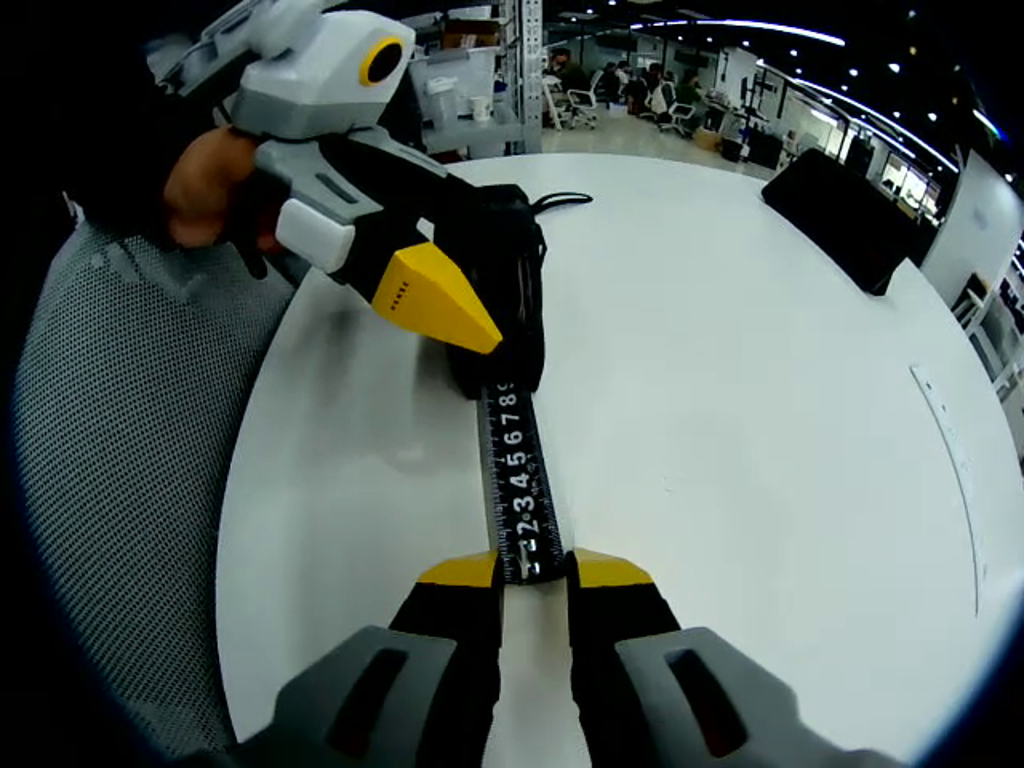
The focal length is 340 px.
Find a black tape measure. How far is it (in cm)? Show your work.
Pixel: (517, 488)
Edge pixels: (485, 490), (546, 478)
Apparent span = sqrt((546 - 485)^2 + (490 - 478)^2) = 62 px
Physical span ≈ 2.5 cm
Distance = focal length * physical span / apparent span = 340 * 2.5 / 62 = 13.7 cm
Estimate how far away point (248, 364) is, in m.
0.196
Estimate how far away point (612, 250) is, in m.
0.247
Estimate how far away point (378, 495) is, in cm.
14.1
